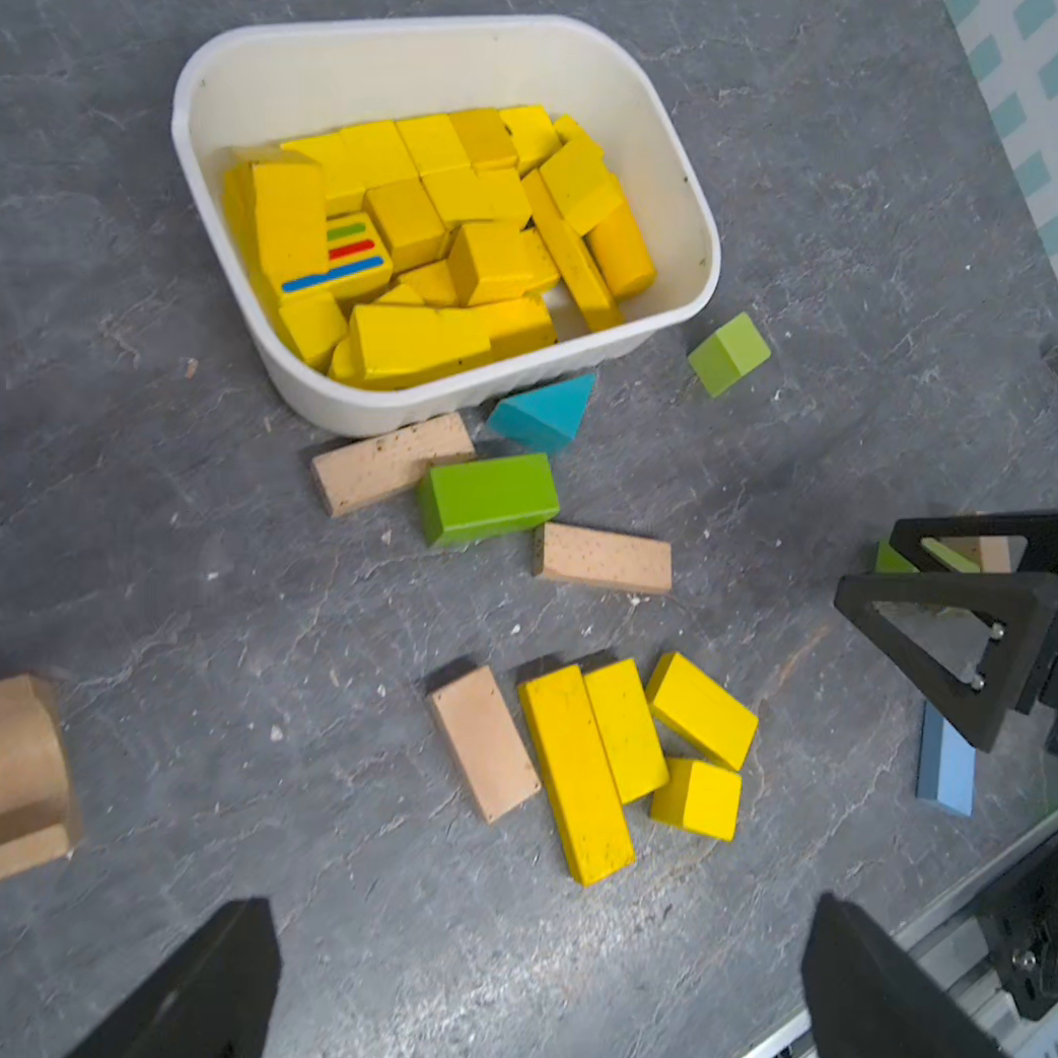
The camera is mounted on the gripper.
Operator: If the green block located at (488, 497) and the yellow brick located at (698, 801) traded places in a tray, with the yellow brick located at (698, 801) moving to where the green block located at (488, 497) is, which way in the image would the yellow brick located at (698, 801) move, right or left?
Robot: left
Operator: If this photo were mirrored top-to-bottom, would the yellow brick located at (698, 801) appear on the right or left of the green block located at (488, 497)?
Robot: right
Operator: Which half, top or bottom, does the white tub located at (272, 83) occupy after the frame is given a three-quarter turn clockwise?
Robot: bottom
